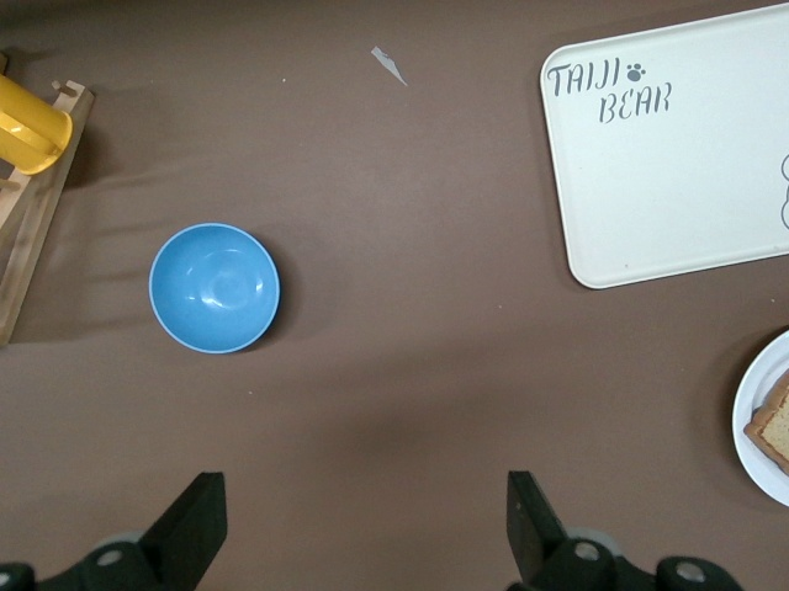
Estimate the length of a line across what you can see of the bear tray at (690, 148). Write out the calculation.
Real size ≈ 26.8 cm
Edge pixels: (658, 28), (703, 270)
Size in pixels = √((703 - 658)² + (270 - 28)²) = 246 px
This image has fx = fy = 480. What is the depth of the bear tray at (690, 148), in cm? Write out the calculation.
Depth = focal length · real size / size in pixels = 480 · 26.8 / 246 = 52.3 cm
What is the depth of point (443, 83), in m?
0.518
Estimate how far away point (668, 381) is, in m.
0.541
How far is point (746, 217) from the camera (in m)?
0.525
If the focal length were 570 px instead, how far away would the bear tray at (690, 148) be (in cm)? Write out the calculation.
Depth = focal length · real size / size in pixels = 570 · 26.8 / 246 = 62.1 cm
